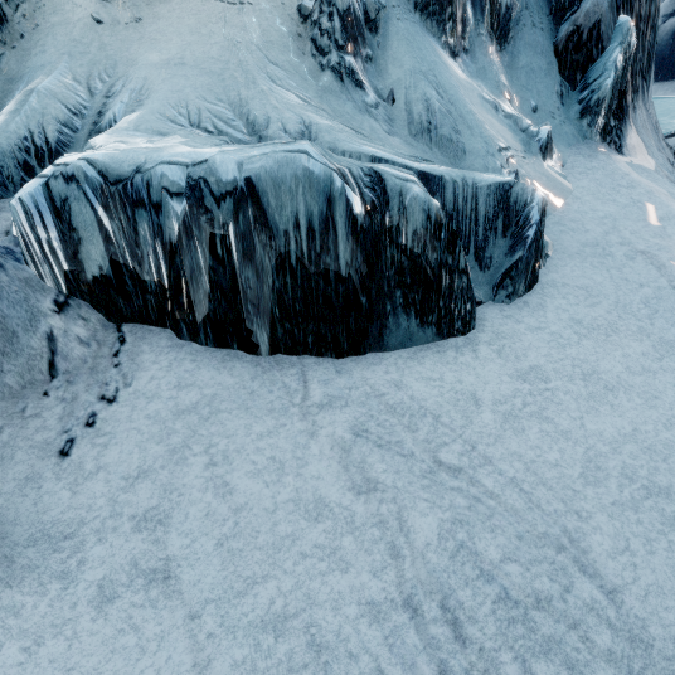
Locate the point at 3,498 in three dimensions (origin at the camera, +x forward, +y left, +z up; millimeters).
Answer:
(2318, 1869, -893)

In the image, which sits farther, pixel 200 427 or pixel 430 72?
pixel 430 72

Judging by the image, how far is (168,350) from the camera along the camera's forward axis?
2946 mm

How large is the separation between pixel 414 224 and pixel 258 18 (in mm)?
3701

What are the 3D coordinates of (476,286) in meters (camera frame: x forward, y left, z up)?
(3.89, -1.36, 0.50)

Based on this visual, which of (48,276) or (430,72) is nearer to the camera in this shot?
(48,276)

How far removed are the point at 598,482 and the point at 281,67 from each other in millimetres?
5020

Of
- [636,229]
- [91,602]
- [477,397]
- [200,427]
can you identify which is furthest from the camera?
[636,229]

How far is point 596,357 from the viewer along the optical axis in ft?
11.7

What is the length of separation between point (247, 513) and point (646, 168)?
28.3 ft

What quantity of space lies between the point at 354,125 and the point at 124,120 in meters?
2.36

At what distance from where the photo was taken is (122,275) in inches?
112

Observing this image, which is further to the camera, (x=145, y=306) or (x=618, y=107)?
(x=618, y=107)

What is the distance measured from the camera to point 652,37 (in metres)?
8.61

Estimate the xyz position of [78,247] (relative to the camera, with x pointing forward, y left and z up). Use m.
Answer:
(2.73, 1.75, 0.62)

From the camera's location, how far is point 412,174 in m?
2.88

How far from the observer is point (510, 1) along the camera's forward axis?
21.0 feet

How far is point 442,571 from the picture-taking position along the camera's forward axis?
2272 mm

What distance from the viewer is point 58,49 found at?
4.18 m

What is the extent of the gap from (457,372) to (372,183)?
160cm

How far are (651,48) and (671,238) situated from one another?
6775 millimetres

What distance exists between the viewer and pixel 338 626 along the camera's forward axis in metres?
2.08

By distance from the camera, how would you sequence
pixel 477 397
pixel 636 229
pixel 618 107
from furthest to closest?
1. pixel 618 107
2. pixel 636 229
3. pixel 477 397
